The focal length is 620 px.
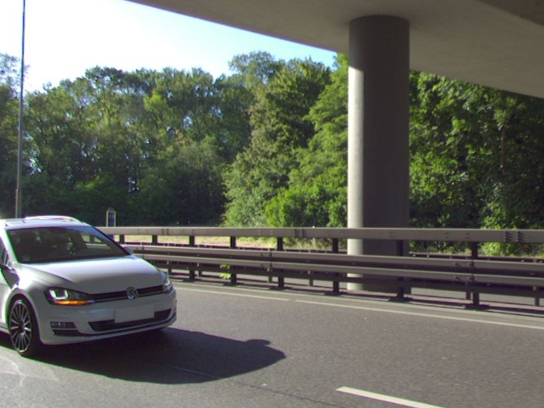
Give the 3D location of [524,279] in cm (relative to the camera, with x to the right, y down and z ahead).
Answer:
(345, 100, 825)

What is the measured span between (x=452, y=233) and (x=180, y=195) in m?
72.6

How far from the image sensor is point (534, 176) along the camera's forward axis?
2556 cm

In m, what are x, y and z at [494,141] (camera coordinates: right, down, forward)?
(9.58, -2.60, 25.98)

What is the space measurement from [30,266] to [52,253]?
897mm

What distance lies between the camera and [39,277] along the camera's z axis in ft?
27.8

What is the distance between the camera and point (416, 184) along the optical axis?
3137cm

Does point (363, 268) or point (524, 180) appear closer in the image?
point (363, 268)

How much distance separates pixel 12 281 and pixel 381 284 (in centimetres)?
560

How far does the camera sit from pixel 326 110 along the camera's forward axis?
1736 inches

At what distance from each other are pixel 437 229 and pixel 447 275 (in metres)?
0.74

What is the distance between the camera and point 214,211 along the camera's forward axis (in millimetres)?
80353

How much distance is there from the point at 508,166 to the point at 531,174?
1.24 meters

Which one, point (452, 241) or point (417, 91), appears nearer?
point (452, 241)

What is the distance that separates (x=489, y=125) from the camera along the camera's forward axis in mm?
25578

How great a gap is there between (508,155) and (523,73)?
12657 mm

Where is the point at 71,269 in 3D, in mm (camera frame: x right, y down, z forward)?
(-2831, 904, 8890)

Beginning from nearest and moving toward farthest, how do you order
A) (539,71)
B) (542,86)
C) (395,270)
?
(395,270)
(539,71)
(542,86)

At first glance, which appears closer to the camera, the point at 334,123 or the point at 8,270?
the point at 8,270

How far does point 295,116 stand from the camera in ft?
171

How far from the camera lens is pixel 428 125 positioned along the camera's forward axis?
3482 centimetres

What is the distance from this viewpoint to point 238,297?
1084 cm

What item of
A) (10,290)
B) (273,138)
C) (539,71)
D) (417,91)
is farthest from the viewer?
(273,138)
